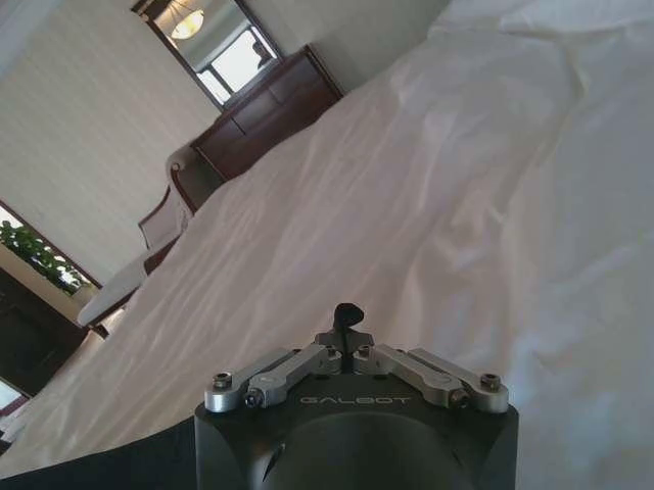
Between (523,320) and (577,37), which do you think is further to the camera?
(577,37)

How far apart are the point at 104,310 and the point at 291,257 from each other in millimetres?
3535

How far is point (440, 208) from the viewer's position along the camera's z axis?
1.404 feet

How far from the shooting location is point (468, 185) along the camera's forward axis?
42.5 centimetres

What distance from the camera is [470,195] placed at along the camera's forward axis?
404 millimetres

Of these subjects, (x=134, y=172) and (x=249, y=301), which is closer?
(x=249, y=301)

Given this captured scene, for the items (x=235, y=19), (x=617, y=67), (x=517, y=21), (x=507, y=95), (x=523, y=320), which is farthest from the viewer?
(x=235, y=19)

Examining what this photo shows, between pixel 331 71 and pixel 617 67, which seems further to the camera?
pixel 331 71

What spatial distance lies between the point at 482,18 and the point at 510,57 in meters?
0.418

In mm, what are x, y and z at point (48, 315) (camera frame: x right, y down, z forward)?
(-3156, 777, 4567)

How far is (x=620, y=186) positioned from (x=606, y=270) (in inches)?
2.86

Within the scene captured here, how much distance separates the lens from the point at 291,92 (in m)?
2.884

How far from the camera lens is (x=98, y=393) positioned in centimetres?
67.9

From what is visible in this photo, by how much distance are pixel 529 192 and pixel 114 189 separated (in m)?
4.131

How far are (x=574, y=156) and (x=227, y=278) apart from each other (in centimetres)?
52.3

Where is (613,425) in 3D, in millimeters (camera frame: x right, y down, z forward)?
(137, 83, 187)

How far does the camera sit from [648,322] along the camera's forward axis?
20.5 cm

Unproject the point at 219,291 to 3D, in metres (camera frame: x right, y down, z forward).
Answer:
(-0.168, 0.070, 0.653)

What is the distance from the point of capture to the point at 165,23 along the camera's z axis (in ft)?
10.145

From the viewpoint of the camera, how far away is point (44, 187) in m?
3.822

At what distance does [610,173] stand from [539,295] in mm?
111

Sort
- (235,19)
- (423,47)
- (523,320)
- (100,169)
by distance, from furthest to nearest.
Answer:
(100,169) > (235,19) > (423,47) > (523,320)

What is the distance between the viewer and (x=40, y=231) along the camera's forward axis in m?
4.063
